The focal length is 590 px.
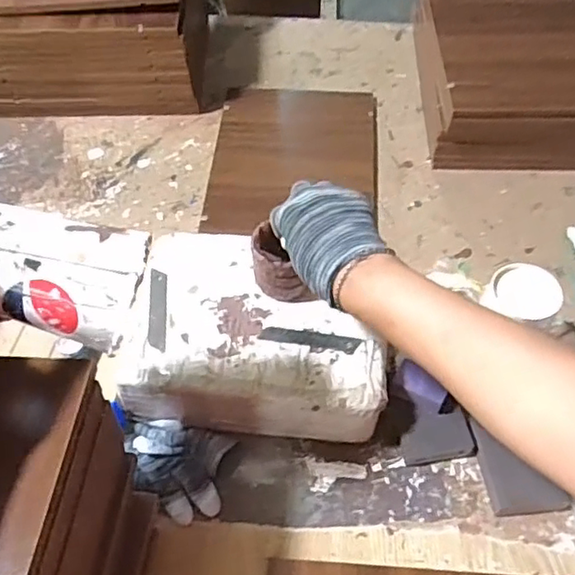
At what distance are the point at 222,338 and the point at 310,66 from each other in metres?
0.613

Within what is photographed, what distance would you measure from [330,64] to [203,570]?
81.1 centimetres

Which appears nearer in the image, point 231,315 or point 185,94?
point 231,315

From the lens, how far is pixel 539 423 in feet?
1.095

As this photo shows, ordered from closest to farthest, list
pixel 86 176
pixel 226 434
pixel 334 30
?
pixel 226 434 → pixel 86 176 → pixel 334 30

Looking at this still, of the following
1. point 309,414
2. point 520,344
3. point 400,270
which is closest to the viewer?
point 520,344

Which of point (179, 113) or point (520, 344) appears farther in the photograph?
point (179, 113)

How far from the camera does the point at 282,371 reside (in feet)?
1.861

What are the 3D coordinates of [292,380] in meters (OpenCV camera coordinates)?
(0.005, 0.089, 0.562)

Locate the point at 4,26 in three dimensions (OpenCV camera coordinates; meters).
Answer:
(-0.391, -0.361, 0.820)

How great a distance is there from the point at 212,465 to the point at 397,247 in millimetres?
377

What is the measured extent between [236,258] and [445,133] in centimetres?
36.8

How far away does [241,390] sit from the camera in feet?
1.846

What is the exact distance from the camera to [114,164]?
0.891 metres

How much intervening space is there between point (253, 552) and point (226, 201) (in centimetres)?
46.1

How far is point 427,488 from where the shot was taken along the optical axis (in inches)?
23.65

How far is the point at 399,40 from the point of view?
106.1 centimetres

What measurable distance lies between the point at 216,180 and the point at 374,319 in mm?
482

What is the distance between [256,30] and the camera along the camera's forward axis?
42.36 inches

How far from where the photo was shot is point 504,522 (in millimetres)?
579

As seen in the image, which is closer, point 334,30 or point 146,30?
point 146,30

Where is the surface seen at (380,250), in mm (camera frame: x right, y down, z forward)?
(72, -28, 456)

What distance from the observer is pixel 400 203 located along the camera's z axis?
844mm
